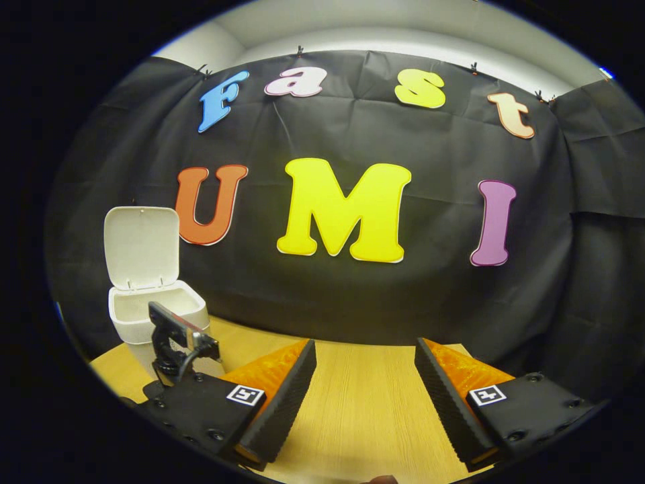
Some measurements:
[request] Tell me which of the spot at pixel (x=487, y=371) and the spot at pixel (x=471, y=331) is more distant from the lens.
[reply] the spot at pixel (x=471, y=331)
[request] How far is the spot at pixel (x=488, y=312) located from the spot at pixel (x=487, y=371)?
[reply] 75.9 centimetres
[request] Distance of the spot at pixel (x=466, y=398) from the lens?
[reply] 5.2 centimetres
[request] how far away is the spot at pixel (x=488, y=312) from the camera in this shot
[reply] 57.7 centimetres
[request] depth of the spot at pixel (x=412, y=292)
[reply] 60.8 centimetres
